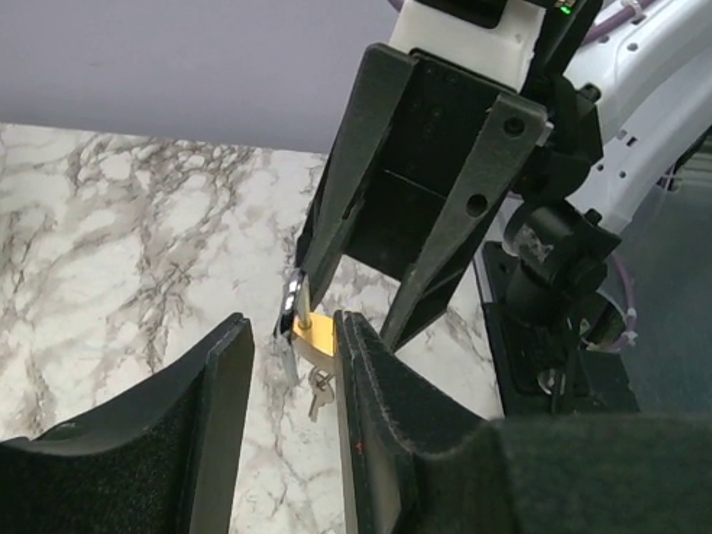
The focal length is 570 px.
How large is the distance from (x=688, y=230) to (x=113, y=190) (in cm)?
71.5

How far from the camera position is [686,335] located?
0.613m

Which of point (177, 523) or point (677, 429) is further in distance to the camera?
point (177, 523)

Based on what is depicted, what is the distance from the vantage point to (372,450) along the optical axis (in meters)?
0.069

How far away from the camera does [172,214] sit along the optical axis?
63.7cm

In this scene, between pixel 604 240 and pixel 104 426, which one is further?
pixel 604 240

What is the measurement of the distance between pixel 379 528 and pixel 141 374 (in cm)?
47.4

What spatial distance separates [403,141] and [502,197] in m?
0.050

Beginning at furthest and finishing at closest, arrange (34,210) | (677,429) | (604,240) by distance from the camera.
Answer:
(34,210), (604,240), (677,429)

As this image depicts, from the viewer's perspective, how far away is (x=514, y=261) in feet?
2.125

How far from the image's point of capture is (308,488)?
1.454ft

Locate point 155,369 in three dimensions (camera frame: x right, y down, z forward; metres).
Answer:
(-0.179, 0.092, 0.496)

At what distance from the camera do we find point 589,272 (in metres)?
0.493

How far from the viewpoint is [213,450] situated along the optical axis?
93 mm

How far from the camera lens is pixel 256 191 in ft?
2.253

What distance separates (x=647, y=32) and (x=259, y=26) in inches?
18.38

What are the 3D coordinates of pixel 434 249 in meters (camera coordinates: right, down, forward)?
(0.030, -0.007, 0.221)

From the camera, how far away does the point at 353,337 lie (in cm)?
12.1

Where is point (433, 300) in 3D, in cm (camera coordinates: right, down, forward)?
(3.3, 1.4, 24.8)

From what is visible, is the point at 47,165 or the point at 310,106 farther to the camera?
the point at 310,106

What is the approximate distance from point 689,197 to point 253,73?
24.04 inches

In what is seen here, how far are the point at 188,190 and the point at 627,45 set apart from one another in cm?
48.6

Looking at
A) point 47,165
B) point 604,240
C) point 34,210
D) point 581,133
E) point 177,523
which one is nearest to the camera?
point 177,523
